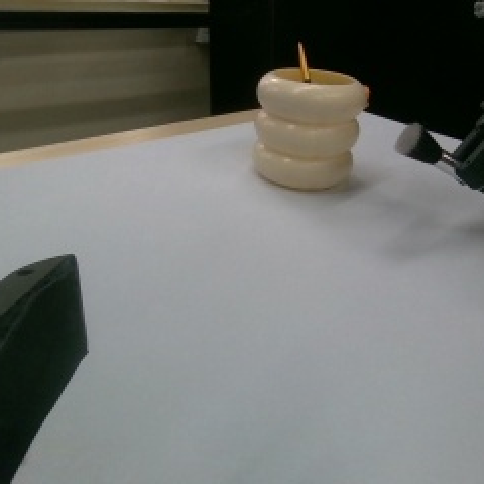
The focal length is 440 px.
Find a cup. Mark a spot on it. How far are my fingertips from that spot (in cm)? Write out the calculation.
Where the fingertips would meet: at (281, 271), depth: about 11.4 cm
Cup: at (307, 126), depth: about 39.2 cm
Ahead = object depth - fingertip depth = 39.2 - 11.4 = 27.8 cm
Right of the fingertips: about 4.7 cm
Down from the fingertips: about -11.2 cm
Distance = sqrt(ahead^2 + right^2 + down^2) = sqrt(27.8^2 + 4.7^2 + (-11.2)^2) = 30.3 cm
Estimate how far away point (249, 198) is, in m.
0.403
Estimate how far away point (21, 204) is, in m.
0.360
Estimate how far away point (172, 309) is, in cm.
26.3
